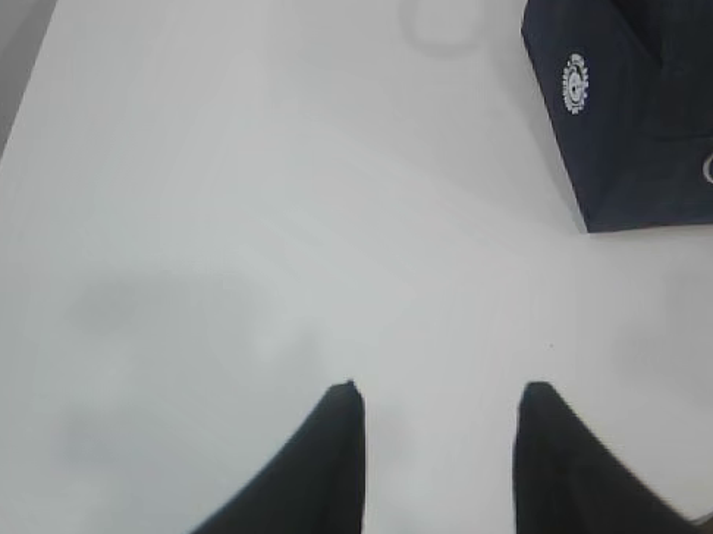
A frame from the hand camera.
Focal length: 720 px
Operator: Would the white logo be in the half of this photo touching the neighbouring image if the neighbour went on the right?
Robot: Yes.
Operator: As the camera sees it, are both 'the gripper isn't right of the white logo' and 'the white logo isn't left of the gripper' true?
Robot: Yes.
